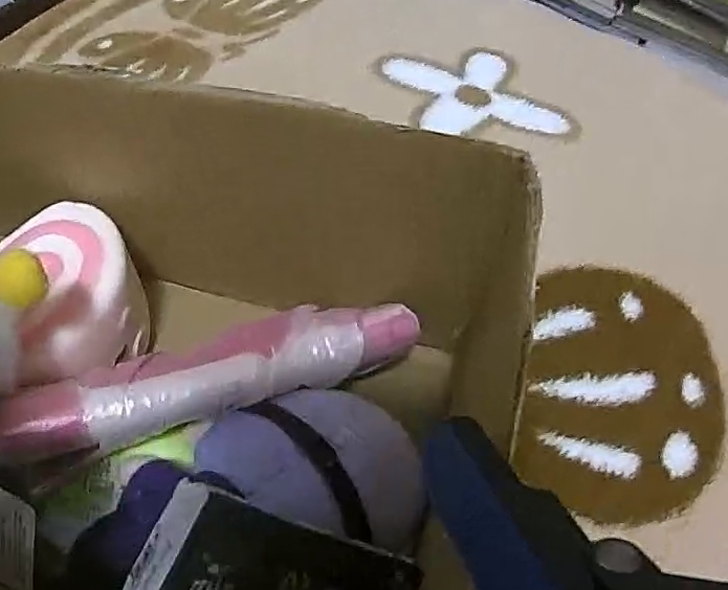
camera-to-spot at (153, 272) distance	0.25 m
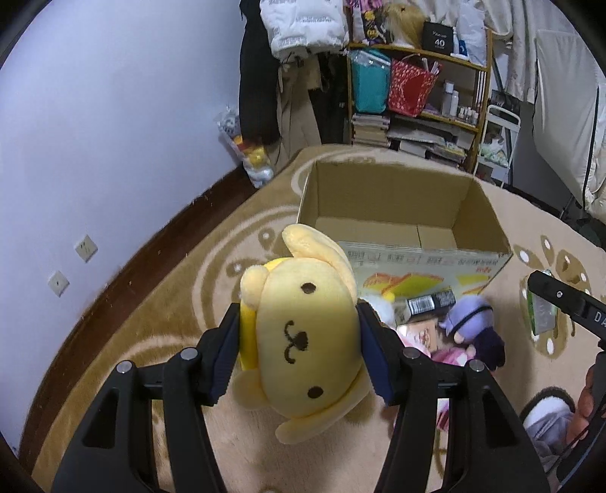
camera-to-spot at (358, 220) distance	0.37 m
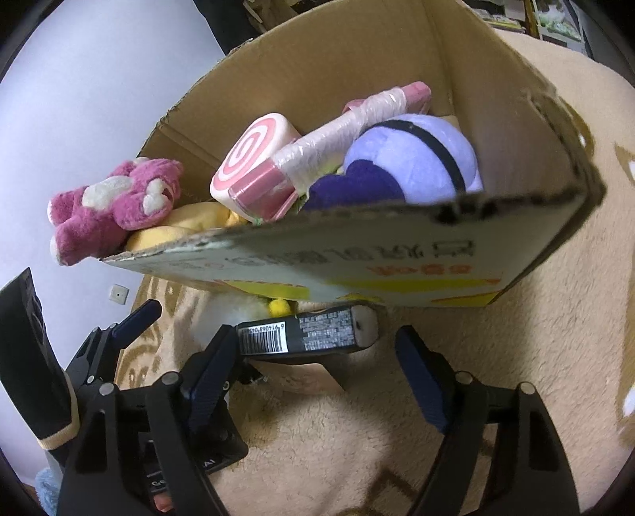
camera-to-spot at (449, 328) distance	0.11 m
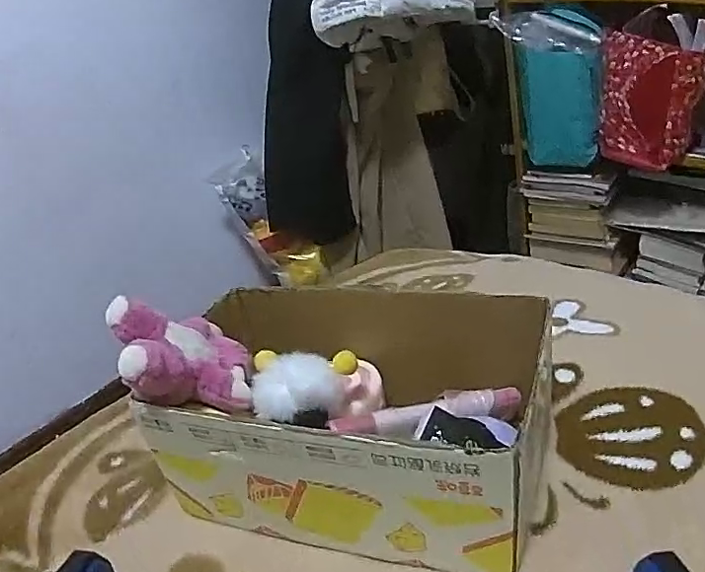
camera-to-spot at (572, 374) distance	0.47 m
